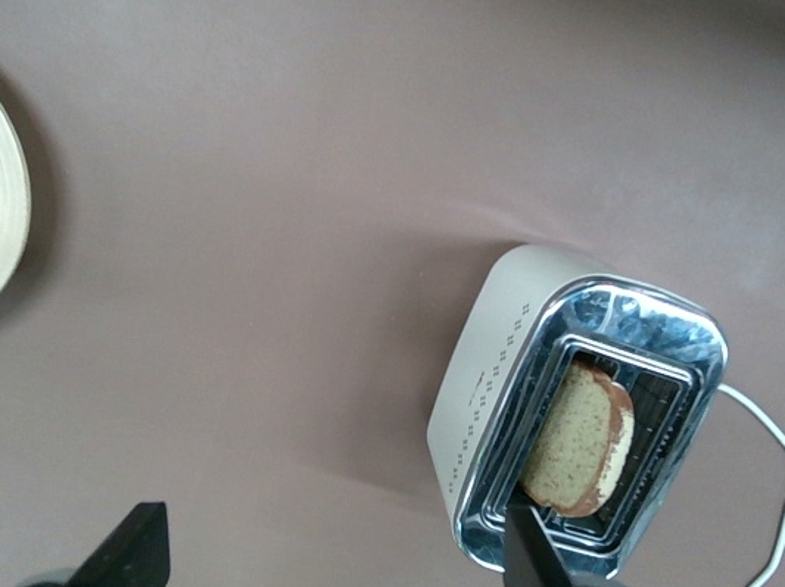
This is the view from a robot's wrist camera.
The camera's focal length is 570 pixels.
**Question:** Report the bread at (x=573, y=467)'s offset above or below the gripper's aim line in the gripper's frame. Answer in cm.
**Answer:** down 7.7cm

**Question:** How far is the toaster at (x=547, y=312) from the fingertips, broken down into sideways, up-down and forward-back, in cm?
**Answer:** right 13.0cm, up 3.2cm, forward 23.7cm

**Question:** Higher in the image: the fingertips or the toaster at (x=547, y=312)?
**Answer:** the toaster at (x=547, y=312)

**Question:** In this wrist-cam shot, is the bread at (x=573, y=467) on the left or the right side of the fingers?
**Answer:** right

